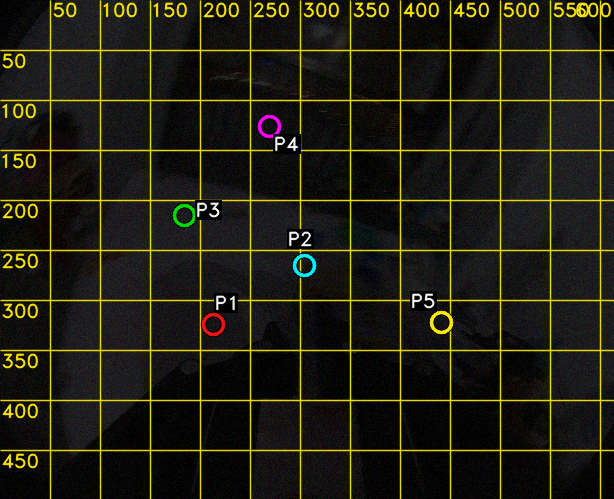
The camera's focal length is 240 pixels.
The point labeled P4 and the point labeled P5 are 2302 millimetres apart.
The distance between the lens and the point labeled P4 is 2123 millimetres.
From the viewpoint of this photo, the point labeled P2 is 441 millimetres away.
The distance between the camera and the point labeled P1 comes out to 133 millimetres.
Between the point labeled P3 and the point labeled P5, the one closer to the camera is the point labeled P5.
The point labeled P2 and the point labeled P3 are 263 millimetres apart.
